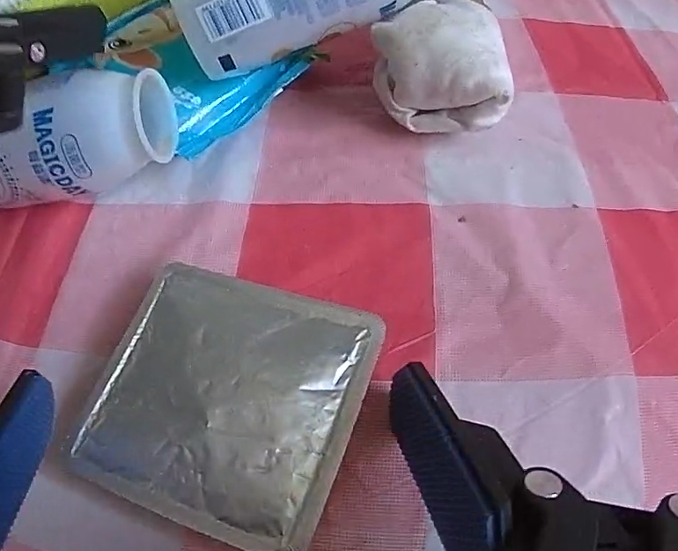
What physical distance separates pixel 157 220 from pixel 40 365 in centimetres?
5.9

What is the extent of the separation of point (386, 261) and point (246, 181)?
0.180 ft

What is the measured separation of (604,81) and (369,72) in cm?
10.0

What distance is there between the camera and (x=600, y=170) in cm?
16.7

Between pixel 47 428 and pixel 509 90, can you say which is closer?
pixel 47 428

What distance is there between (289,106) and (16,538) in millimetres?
168

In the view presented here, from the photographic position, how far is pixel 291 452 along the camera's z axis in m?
0.116

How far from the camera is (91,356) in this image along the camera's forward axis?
13.9 centimetres

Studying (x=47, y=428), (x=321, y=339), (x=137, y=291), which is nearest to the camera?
(x=47, y=428)

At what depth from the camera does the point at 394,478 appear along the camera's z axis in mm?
120

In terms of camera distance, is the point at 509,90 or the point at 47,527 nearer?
the point at 47,527

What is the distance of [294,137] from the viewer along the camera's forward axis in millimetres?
183

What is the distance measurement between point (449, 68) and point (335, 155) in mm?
48

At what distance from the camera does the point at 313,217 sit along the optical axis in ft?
0.534

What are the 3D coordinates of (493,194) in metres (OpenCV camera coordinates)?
(0.049, -0.024, 0.164)

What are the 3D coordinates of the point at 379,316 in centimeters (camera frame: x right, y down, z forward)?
(1.1, 1.1, 14.3)

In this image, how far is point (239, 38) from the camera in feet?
0.505

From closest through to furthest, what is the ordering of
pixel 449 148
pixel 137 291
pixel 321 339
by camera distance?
pixel 321 339, pixel 137 291, pixel 449 148

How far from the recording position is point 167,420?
0.122 meters

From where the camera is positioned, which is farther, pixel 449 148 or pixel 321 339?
pixel 449 148

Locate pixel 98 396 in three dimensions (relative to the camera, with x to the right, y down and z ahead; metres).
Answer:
(-0.059, 0.032, 0.124)

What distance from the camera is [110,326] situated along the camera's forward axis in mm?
144

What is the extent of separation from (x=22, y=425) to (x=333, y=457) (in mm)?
66
